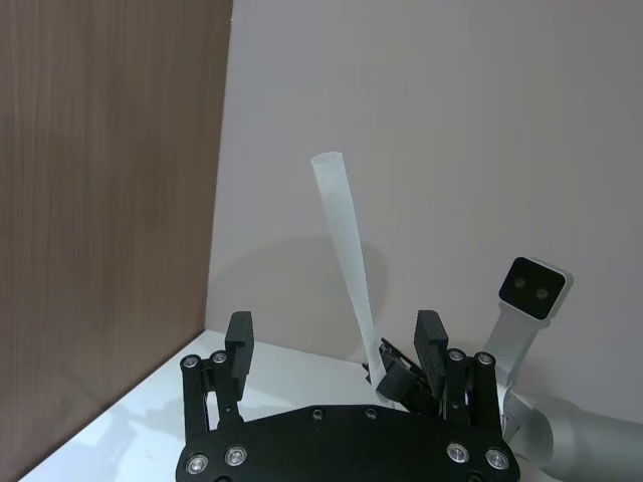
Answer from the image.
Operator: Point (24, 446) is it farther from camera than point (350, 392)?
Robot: Nope.
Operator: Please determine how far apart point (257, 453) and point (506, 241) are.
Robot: 63.7 cm.
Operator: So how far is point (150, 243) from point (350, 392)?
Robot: 39.7 cm.
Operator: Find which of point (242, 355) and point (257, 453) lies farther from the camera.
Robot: Point (242, 355).
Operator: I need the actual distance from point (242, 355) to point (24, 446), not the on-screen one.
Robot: 41.1 cm.
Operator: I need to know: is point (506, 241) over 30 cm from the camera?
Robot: Yep.
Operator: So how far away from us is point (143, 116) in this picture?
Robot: 49.9 cm.
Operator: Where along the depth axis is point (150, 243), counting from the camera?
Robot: 56.9 cm.
